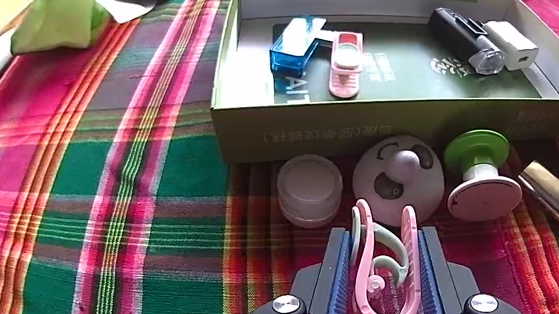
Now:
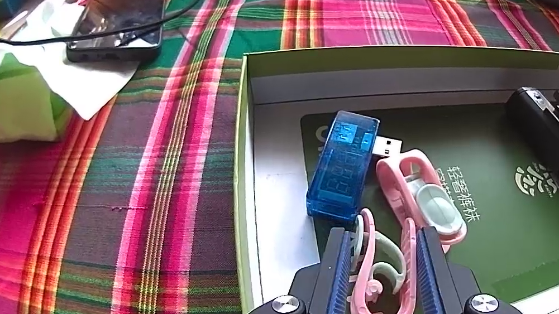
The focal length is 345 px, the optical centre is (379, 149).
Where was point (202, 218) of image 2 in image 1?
[197, 76]
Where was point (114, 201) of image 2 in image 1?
[132, 73]
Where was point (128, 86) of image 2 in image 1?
[149, 14]
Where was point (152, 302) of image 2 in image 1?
[150, 123]
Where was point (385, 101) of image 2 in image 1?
[338, 18]
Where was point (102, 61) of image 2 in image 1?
out of view
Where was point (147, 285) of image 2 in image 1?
[149, 115]
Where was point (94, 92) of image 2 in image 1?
[125, 12]
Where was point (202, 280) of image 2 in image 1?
[190, 108]
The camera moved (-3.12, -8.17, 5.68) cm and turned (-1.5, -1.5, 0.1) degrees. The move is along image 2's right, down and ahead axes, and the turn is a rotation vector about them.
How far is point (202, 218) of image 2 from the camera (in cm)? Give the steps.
Match in image 1: (197, 76)
Lens distortion: too large to triangulate
Depth by eye: about 13.7 cm
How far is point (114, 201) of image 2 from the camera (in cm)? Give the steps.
Match in image 1: (132, 73)
Lens distortion: too large to triangulate
Depth by eye: about 13.2 cm
